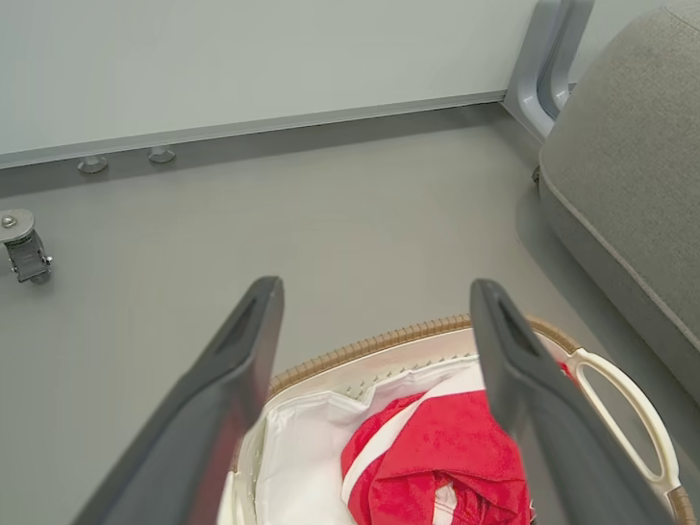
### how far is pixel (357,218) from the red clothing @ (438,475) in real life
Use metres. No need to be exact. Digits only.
0.38

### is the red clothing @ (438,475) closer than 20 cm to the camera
No

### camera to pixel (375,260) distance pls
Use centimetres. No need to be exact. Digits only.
61

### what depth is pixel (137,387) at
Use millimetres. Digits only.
480

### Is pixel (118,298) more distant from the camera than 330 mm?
Yes

